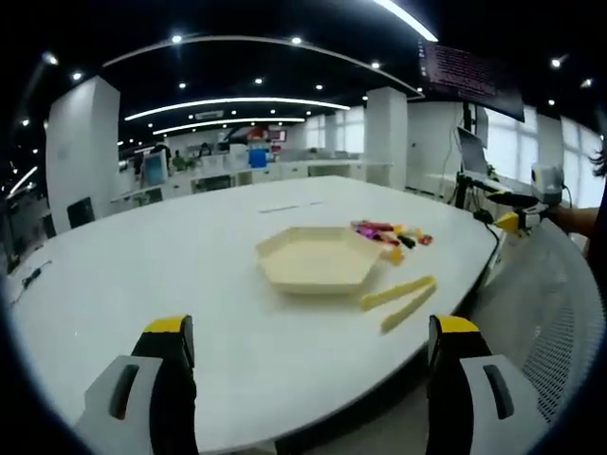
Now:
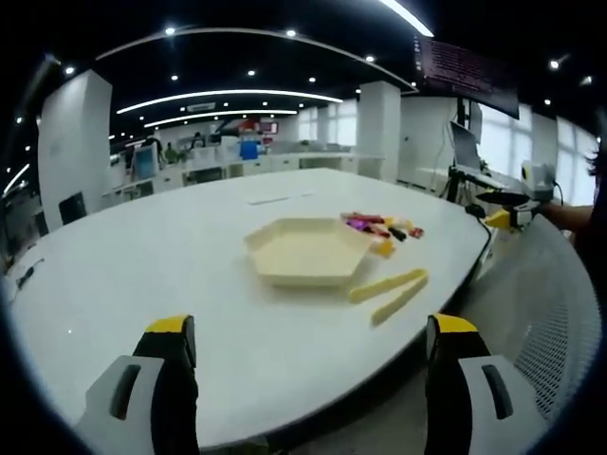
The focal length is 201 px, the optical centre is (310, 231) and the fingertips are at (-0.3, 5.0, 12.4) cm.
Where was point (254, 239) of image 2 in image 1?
[264, 247]
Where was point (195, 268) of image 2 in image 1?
[205, 275]
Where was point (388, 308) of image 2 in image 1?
[398, 315]
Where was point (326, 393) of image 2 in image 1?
[334, 400]
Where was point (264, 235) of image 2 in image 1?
[273, 243]
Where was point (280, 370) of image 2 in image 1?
[289, 376]
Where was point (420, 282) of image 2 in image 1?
[429, 289]
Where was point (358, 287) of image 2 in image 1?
[369, 295]
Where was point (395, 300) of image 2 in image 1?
[405, 307]
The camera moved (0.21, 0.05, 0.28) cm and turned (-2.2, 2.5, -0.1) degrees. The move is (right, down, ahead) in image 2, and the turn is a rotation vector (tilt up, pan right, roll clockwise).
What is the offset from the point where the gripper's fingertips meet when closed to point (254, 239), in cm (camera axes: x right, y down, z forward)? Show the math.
Match in image 1: (264, 247)
Lens distortion: small
Corrected for the turn = (264, 247) rotated by (2.2, -2.5, 0.1) degrees = (255, 239)
Disparity in x = 255 - 254 = 1 px, too small to triangulate
Depth by eye ≈ 35.4 cm
Right of the camera = (x - centre x) * depth / focal length = (254 - 310) * 35.4 / 201 = -9.9 cm
Down from the camera = (y - centre y) * depth / focal length = (239 - 231) * 35.4 / 201 = 1.4 cm
From the fingertips = (right, down, depth) - fingertips = (-9.9, 1.4, 35.4) - (-0.3, 5.0, 12.4) = (-9.6, -3.6, 23.0) cm
Between the fingers? no
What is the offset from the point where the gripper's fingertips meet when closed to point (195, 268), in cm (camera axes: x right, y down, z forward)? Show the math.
Match in image 1: (205, 275)
Lens distortion: too large to triangulate
Depth by eye ≈ 30.6 cm
Right of the camera ≈ -20.0 cm
Down from the camera ≈ 6.5 cm
From the fingertips = (right, down, depth) - fingertips = (-20.0, 6.5, 30.6) - (-0.3, 5.0, 12.4) = (-19.7, 1.5, 18.2) cm
Between the fingers? no
